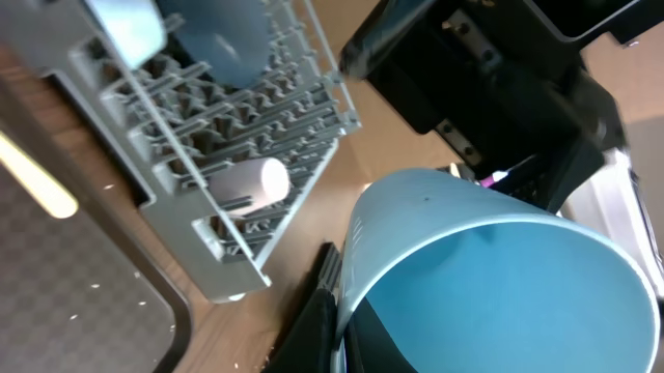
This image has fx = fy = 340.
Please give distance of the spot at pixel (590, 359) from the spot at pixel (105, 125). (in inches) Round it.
About 15 in

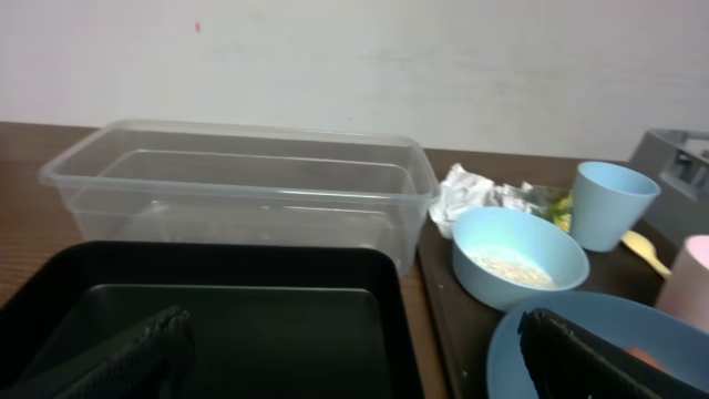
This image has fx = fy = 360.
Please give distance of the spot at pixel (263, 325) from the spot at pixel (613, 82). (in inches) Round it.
About 25 in

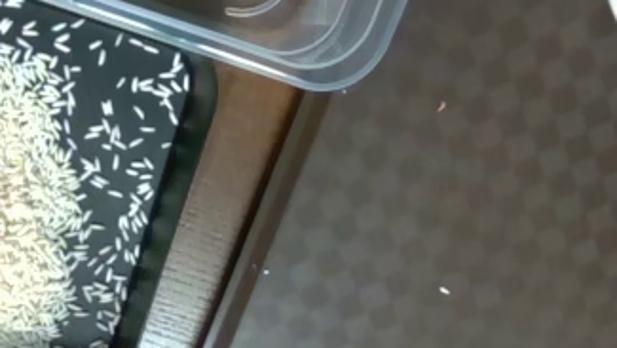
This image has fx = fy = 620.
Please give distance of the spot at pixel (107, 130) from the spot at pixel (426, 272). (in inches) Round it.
About 6 in

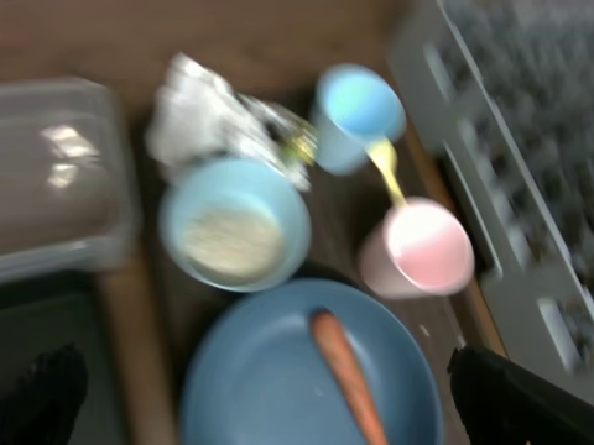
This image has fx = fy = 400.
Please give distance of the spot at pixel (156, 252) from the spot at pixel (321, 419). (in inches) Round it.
About 8 in

